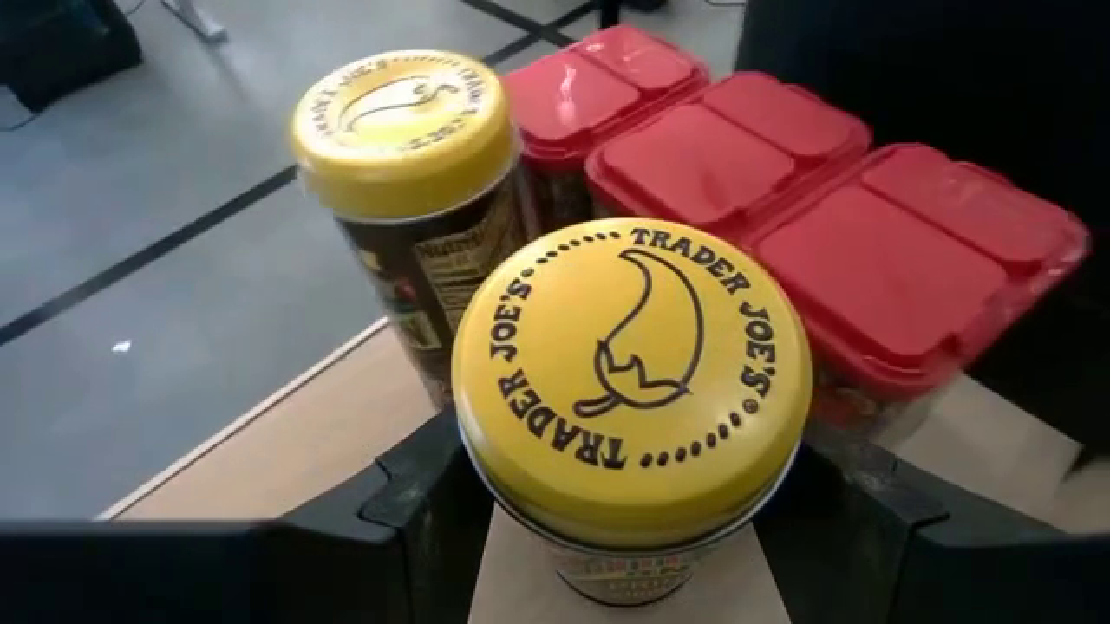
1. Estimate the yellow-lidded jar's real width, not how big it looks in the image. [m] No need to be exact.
Close to 0.05 metres.
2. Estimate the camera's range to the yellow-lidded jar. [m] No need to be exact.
Roughly 0.07 metres from the viewpoint.
